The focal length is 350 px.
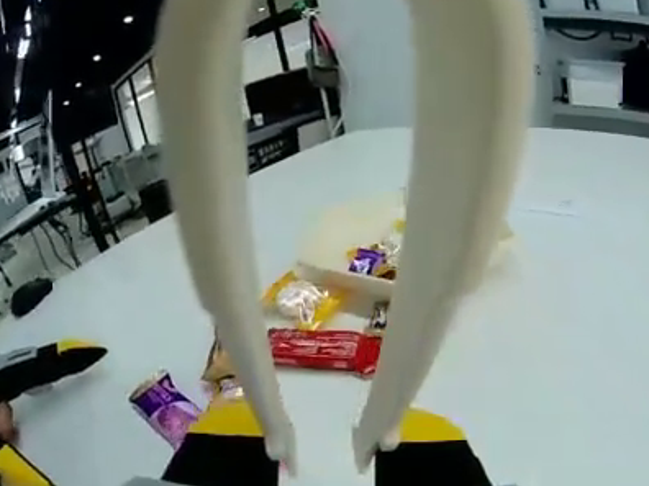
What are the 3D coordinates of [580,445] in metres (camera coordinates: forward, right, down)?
(0.122, 0.137, 0.107)

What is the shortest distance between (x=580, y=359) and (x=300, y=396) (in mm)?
189

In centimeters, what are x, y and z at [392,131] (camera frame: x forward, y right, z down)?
(102.4, 21.2, -34.7)

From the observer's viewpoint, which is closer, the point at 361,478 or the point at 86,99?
the point at 361,478

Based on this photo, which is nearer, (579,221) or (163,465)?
(163,465)

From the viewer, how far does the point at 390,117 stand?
2465mm

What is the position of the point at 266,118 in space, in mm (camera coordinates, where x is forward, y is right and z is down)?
(2354, -415, -897)

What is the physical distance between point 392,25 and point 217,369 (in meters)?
2.57

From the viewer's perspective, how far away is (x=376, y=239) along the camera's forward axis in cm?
37.5

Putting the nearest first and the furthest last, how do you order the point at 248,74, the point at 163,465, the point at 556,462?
1. the point at 556,462
2. the point at 163,465
3. the point at 248,74

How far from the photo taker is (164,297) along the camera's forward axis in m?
0.36

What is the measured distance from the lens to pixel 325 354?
8.74 inches

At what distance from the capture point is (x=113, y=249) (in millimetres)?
576

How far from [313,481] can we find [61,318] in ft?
1.37

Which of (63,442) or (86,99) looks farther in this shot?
(86,99)

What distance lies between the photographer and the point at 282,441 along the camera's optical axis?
63mm

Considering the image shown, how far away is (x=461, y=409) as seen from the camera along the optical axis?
0.562 feet

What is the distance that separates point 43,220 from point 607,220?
1.01m

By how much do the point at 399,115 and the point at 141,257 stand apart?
7.636ft

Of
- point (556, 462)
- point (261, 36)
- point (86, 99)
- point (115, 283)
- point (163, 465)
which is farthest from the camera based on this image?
point (261, 36)

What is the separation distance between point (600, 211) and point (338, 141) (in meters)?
0.81

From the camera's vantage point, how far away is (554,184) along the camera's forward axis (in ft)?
1.41

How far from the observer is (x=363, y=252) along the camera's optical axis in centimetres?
31.8
